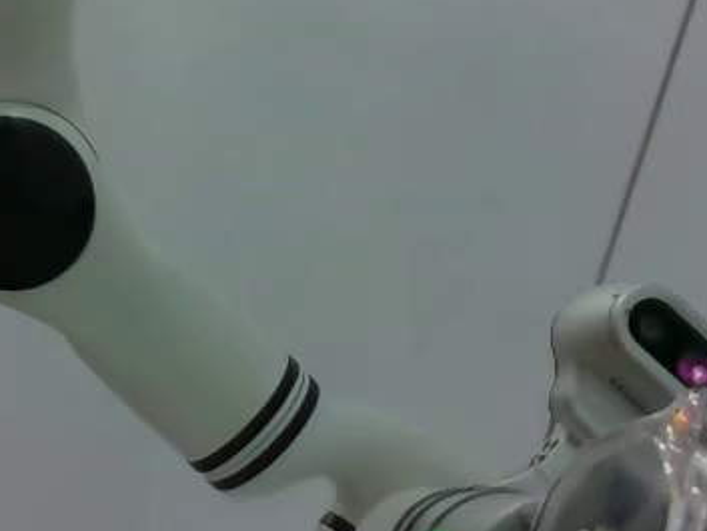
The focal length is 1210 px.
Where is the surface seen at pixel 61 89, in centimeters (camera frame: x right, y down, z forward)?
(-10.5, -6.4, 43.1)

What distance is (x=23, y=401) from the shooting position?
76.0cm

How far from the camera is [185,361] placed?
0.462 metres

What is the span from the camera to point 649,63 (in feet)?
2.505

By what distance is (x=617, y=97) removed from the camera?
2.503 ft

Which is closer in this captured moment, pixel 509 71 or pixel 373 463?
pixel 373 463

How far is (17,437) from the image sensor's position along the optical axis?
2.491 feet

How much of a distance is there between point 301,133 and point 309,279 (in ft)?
0.304

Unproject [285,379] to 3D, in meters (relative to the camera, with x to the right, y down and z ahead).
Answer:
(-0.027, 0.046, 0.488)

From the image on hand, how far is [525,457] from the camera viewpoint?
2.478 feet

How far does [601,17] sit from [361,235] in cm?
19.9

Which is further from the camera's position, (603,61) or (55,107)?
(603,61)

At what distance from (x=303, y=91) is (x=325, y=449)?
13.00 inches

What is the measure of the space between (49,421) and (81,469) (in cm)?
3.7

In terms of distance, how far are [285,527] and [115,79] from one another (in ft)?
0.995

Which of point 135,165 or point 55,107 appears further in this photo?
point 135,165

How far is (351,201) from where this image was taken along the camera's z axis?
762mm

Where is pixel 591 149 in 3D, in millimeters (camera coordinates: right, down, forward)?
(146, -72, 762)

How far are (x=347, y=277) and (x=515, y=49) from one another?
0.176 meters

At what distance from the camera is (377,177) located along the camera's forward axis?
762 millimetres

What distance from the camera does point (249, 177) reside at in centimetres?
76.3
